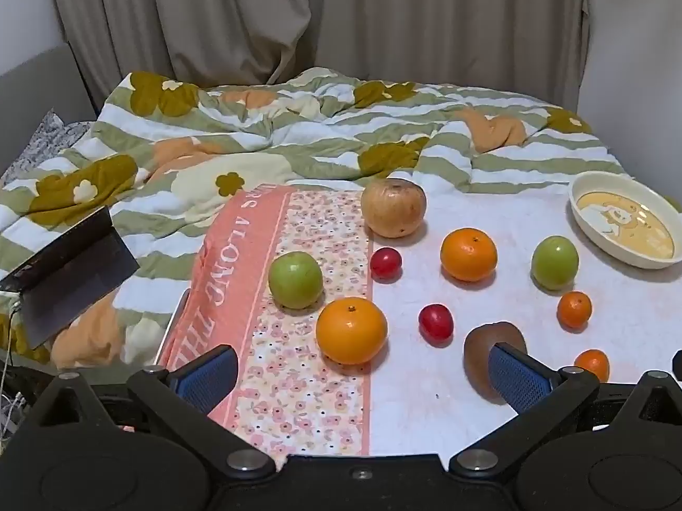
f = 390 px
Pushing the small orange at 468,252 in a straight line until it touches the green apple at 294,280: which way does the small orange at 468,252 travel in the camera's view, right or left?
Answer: left
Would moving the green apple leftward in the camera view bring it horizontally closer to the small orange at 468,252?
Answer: no
